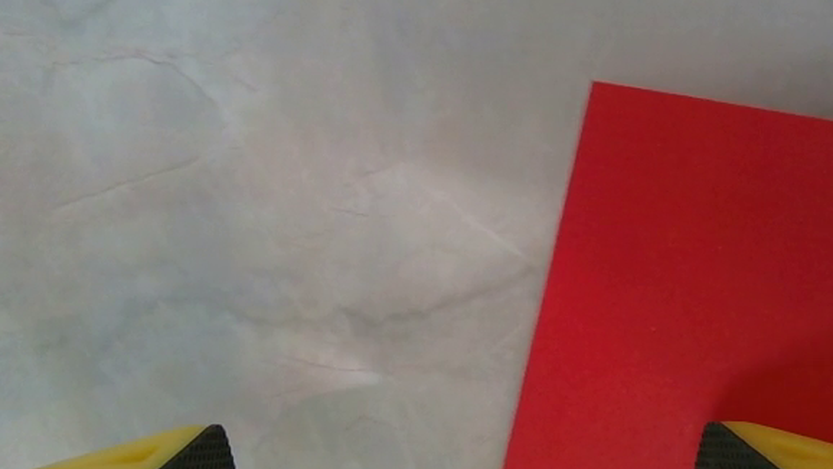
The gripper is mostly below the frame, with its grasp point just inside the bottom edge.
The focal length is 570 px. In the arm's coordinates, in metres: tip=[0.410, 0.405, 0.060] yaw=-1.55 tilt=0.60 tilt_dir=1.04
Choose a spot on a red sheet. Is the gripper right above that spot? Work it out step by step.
Red sheet: at (735, 279)
Spot straight below the gripper: (551, 371)
Error right in the picture ≈ 0.036 m
Error up in the picture ≈ 0.025 m
Picture right, in the arm's axes = (cos(yaw), sin(yaw)) = (cos(-1.55), sin(-1.55)) = (0.021, -1.000)
Picture up, in the arm's axes = (-sin(yaw), cos(yaw)) = (1.000, 0.021)
Move = error right × picture right + error up × picture up = 0.036 × (0.021, -1.000) + 0.025 × (1.000, 0.021) = (0.026, -0.035) m
New position = tip + move = (0.410, 0.405) + (0.026, -0.035) = (0.436, 0.370) m
Length of the move = √(0.026² + (-0.035)²) = 0.044 m
Lined up (within 0.02 m)? 0.044 ≥ 0.02, so no
